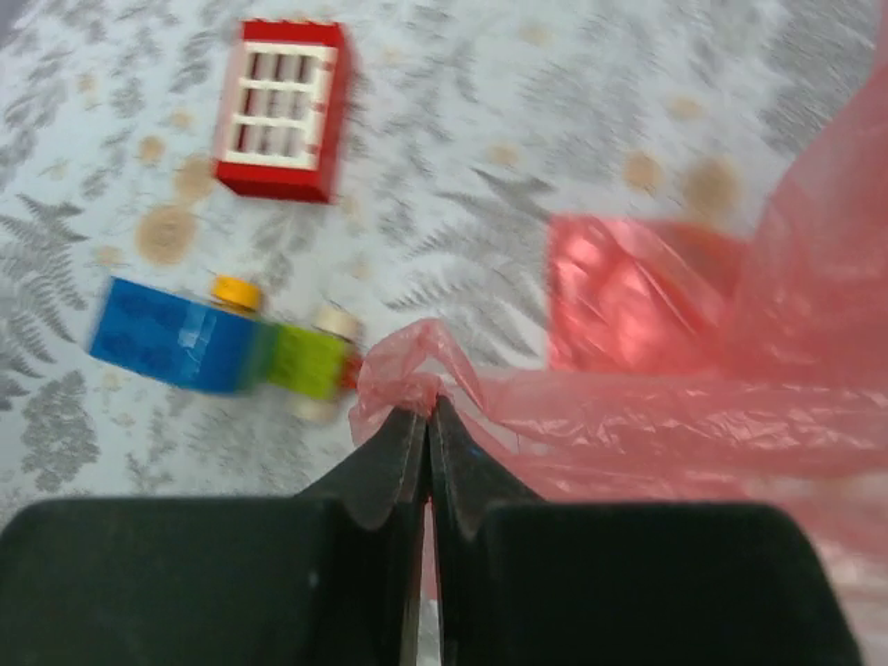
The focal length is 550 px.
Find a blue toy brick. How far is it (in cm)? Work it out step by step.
Pixel: (176, 340)
Edges: (101, 317), (255, 364)
Span in the image = √((255 − 101)² + (364 − 317)²) = 161 px
True span ≈ 5.9 cm
Depth = focal length × true span ÷ span in the image = 550 × 5.9 ÷ 161 = 20.2 cm
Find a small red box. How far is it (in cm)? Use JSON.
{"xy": [285, 97], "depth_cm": 30.5}
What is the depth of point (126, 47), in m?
0.357
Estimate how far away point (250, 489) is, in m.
0.319
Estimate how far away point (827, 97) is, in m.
0.305
